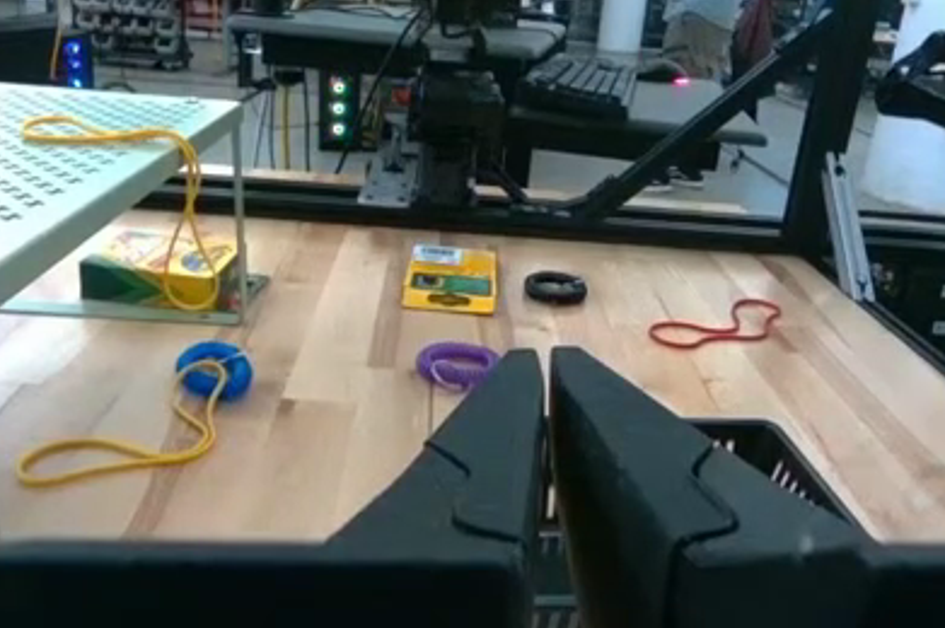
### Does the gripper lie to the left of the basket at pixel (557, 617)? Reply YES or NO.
YES

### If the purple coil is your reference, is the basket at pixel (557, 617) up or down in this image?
down

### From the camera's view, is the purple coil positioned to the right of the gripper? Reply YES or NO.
NO

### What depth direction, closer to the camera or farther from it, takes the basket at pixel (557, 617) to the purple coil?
farther

